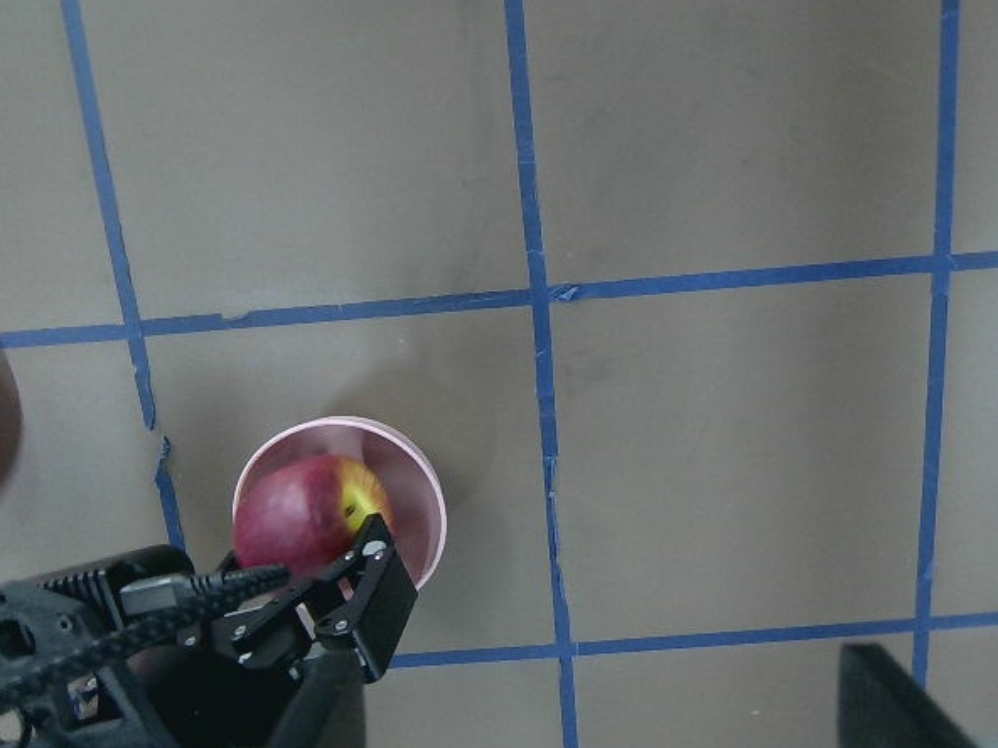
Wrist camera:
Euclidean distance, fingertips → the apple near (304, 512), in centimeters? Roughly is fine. 26
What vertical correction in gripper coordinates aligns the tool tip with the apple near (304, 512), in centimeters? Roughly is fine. down 3
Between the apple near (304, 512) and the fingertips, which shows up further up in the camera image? the apple near (304, 512)
